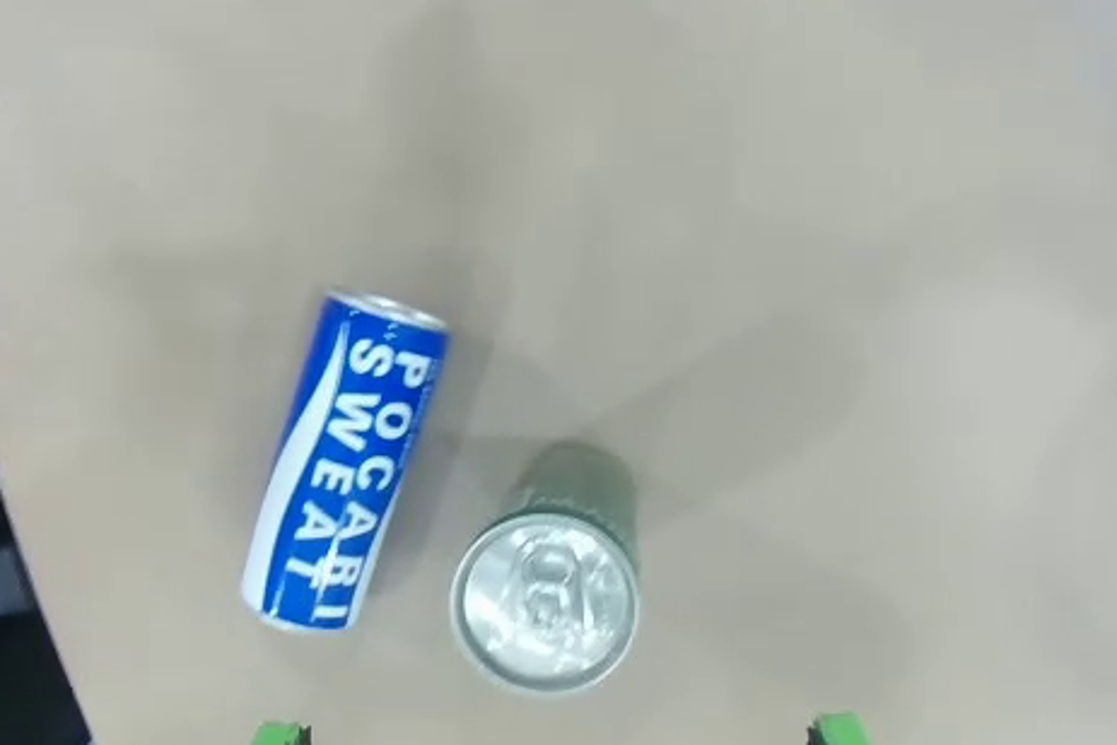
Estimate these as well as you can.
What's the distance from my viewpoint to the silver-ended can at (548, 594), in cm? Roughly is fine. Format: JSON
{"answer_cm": 24}
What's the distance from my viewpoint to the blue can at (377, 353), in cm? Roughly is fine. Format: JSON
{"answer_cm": 31}
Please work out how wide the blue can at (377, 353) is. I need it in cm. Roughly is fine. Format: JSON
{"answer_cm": 5}
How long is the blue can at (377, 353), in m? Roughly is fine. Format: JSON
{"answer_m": 0.13}
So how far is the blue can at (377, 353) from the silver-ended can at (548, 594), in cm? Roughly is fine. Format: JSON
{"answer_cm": 12}
